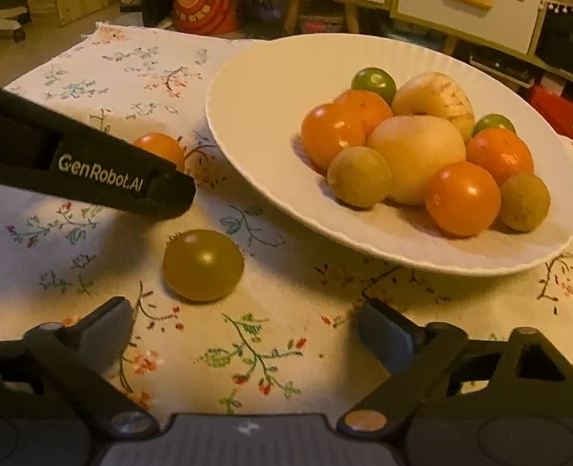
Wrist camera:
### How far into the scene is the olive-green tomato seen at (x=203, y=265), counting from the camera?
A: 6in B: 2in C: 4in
A: 6in

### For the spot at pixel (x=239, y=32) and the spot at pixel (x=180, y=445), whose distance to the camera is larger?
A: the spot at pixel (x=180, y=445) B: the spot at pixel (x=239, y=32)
B: the spot at pixel (x=239, y=32)

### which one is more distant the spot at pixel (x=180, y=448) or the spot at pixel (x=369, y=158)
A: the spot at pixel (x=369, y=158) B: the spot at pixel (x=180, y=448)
A: the spot at pixel (x=369, y=158)

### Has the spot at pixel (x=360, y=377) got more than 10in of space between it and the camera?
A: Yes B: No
B: No

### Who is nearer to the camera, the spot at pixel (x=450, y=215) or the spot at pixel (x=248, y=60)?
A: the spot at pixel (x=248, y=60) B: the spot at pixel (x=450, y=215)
B: the spot at pixel (x=450, y=215)

